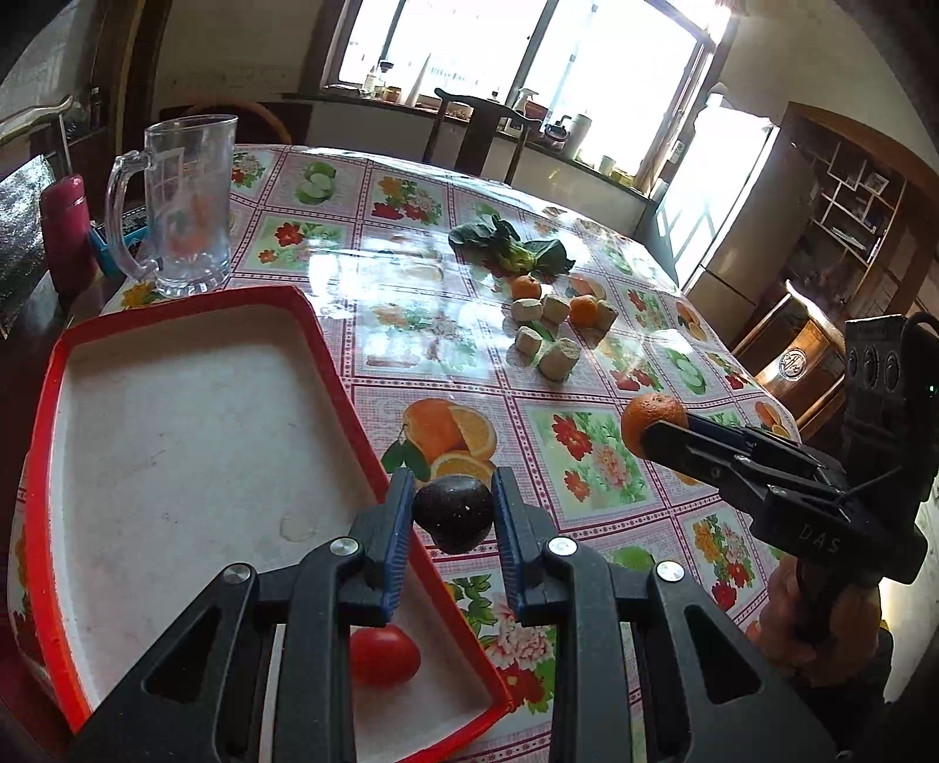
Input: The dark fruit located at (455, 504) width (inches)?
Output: 1.0in
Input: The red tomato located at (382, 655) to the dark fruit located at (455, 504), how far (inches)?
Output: 3.0in
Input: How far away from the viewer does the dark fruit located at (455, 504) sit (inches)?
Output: 4.4in
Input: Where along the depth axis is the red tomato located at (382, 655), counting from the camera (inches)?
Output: 4.5in
